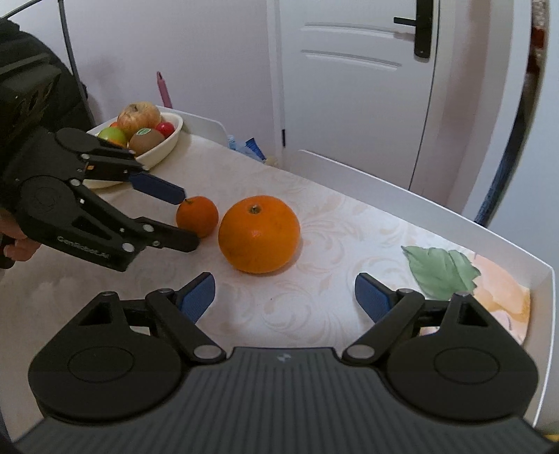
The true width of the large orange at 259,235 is 5.5 cm.
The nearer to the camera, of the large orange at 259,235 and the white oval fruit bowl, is the large orange.
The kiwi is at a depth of 29.8 cm.
